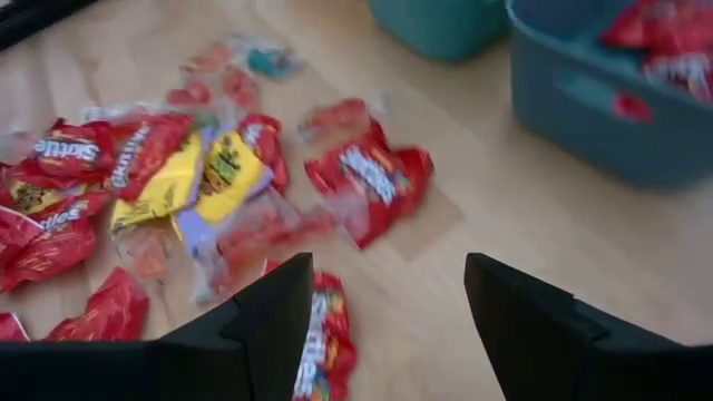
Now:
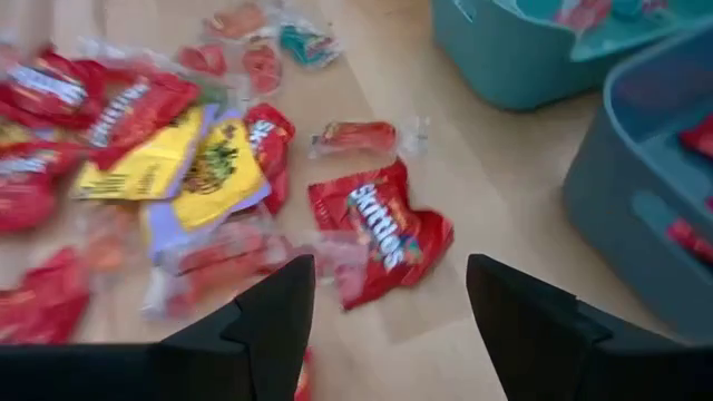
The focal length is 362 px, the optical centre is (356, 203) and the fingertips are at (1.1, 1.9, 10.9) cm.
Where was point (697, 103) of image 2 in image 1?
[606, 7]
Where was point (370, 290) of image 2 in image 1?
[376, 225]
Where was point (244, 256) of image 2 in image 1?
[265, 229]
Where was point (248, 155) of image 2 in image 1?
[248, 153]
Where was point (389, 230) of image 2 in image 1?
[379, 175]
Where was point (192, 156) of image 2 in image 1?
[201, 168]
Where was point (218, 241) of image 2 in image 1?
[240, 224]
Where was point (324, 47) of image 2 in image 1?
[287, 58]
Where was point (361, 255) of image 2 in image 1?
[361, 200]
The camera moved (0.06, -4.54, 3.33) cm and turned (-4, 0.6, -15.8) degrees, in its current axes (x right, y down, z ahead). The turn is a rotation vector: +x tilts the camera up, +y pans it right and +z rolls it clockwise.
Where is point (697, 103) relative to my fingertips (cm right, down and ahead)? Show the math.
Match in image 1: (606, 7)
Lens distortion: small
Corrected for the turn = (606, 7) rotated by (4, -0.6, 15.8) degrees = (657, 54)
Shift in y = 54 - 103 = -49 px
Pixels from centre = 54 - 203 = -149 px
Depth = (focal length · move down - pixels from centre · move ahead) / shift = (362 · (-4.54) - (-149) · 3.33) / (-49) = (-1643.48 - (-496.17)) / (-49) = -1147.31 / (-49) = 23.4 cm
Right of the camera ≈ 22.4 cm
Down from the camera ≈ -6.6 cm
From the fingertips = (right, down, depth) - fingertips = (22.4, -6.6, 23.4) - (1.1, 1.9, 10.9) = (21.3, -8.5, 12.5) cm
Is that point where the fingertips would close? no
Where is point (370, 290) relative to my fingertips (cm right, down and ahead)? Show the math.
Match in image 1: (376, 225)
Lens distortion: small
Corrected for the turn = (376, 225) rotated by (4, -0.6, 15.8) degrees = (369, 204)
Shift in y = 204 - 290 = -86 px
Pixels from centre = 204 - 203 = 1 px
Depth = (focal length · move down - pixels from centre · move ahead) / shift = (362 · (-4.54) - 1 · 3.33) / (-86) = (-1643.48 - 3.33) / (-86) = -1646.81 / (-86) = 19.1 cm
Right of the camera = (x - centre x) · depth / focal length = (370 - 356) · 19.1 / 362 = 0.7 cm
Down from the camera = (y - centre y) · depth / focal length = (290 - 203) · 19.1 / 362 = 4.6 cm
From the fingertips = (right, down, depth) - fingertips = (0.7, 4.6, 19.1) - (1.1, 1.9, 10.9) = (-0.4, 2.7, 8.2) cm
Is that point where the fingertips would close? no
